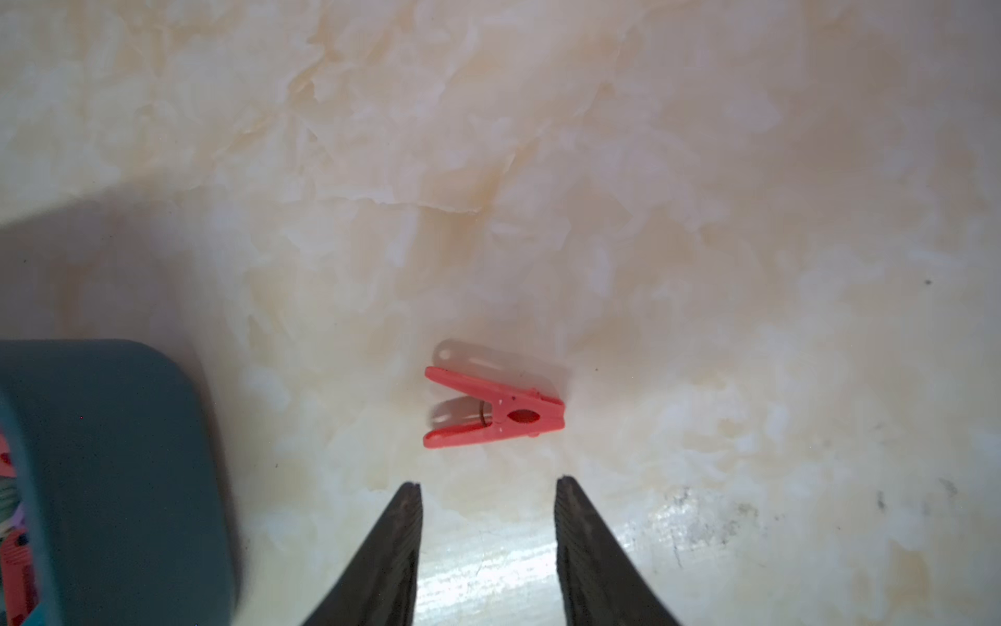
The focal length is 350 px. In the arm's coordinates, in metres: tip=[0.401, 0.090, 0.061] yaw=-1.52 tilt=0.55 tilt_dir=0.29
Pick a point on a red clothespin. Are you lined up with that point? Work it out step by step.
Red clothespin: pixel (499, 414)
Going straight down, the gripper lands at: (510, 443)
Offset right in the image ~ -0.003 m
Offset up in the image ~ 0.014 m
Image right, in the arm's axes = (cos(yaw), sin(yaw)) = (cos(-1.52), sin(-1.52)) = (0.051, -0.999)
Image up, in the arm's axes = (-sin(yaw), cos(yaw)) = (0.999, 0.051)
Move = offset right * image right + offset up * image up = -0.003 * (0.051, -0.999) + 0.014 * (0.999, 0.051) = (0.014, 0.004) m
Target = tip + move = (0.401, 0.090) + (0.014, 0.004) = (0.415, 0.094) m
Distance to move = sqrt(0.014**2 + 0.004**2) = 0.015 m
Lined up (within 0.02 m)? 0.015 < 0.02, so yes
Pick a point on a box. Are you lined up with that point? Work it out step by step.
Box: pixel (108, 434)
Going straight down, the gripper lands at: (510, 443)
Offset right in the image ~ -0.129 m
Offset up in the image ~ 0.012 m
Image right, in the arm's axes = (cos(yaw), sin(yaw)) = (cos(-1.52), sin(-1.52)) = (0.051, -0.999)
Image up, in the arm's axes = (-sin(yaw), cos(yaw)) = (0.999, 0.051)
Move = offset right * image right + offset up * image up = -0.129 * (0.051, -0.999) + 0.012 * (0.999, 0.051) = (0.005, 0.129) m
Target = tip + move = (0.401, 0.090) + (0.005, 0.129) = (0.406, 0.219) m
Distance to move = sqrt(0.005**2 + 0.129**2) = 0.129 m
Lined up (within 0.02 m)? 0.129 >= 0.02, so no
